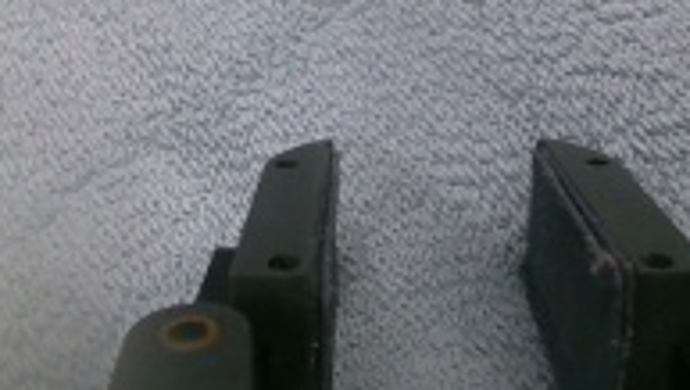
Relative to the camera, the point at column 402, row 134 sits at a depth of 13 cm.
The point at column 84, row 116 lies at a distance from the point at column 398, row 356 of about 8 cm.
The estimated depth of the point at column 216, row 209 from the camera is 13 cm.
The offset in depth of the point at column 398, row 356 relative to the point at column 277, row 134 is -3 cm.
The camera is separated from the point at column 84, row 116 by 15 cm.
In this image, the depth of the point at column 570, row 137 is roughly 12 cm.
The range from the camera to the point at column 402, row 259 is 12 cm.
